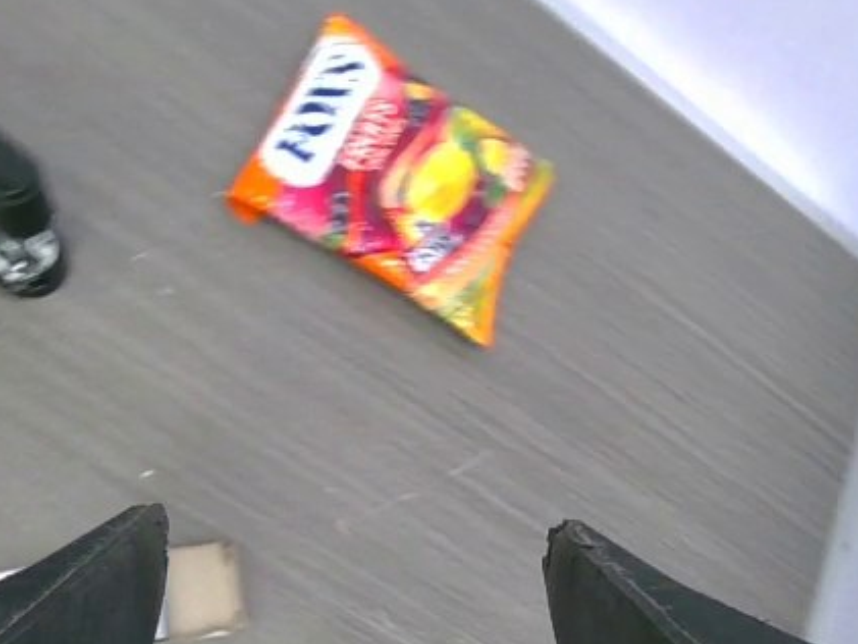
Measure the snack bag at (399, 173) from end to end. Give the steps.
True size: about 14.4 cm
Endpoints: (279, 110), (517, 235)
Apparent size = sqrt((517 - 279)^2 + (235 - 110)^2) = 269 px
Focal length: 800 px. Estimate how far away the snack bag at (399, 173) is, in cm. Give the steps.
Depth = focal length * true size / apparent size = 800 * 14.4 / 269 = 42.8 cm
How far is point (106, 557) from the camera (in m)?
0.12
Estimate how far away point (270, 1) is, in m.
0.46
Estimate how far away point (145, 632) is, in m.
0.14
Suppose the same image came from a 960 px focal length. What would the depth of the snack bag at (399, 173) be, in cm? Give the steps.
Depth = focal length * true size / apparent size = 960 * 14.4 / 269 = 51.4 cm
